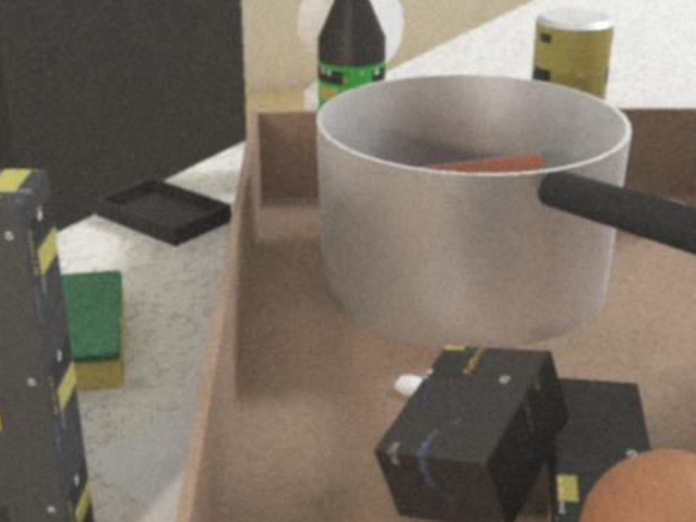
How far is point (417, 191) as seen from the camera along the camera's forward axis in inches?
24.73

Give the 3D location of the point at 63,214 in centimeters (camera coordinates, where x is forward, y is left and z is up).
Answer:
(196.3, 51.7, 8.4)

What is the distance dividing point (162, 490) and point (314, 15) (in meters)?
0.57

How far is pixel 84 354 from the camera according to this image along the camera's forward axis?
0.62m

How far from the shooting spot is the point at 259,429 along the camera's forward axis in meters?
0.59

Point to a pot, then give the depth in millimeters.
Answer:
[491,228], 630 millimeters

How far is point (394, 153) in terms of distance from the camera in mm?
804

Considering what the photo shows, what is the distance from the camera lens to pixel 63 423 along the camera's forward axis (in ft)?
1.49

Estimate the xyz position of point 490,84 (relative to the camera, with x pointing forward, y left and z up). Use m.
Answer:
(0.791, -0.102, 0.128)

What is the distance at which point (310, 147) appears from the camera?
0.86 metres

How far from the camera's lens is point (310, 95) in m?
1.03

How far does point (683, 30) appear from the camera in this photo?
4.534ft
